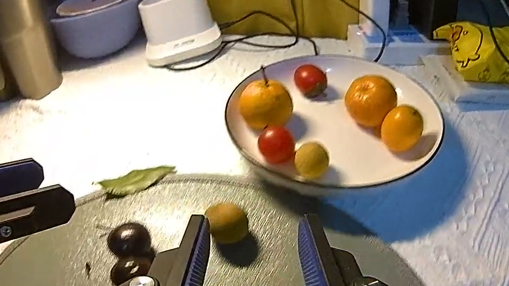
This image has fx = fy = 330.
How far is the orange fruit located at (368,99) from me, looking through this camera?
24.5 cm.
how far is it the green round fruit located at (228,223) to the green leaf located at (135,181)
9.9 cm.
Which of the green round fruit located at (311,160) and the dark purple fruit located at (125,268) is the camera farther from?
The green round fruit.
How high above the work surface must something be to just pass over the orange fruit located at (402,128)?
4.0 cm.
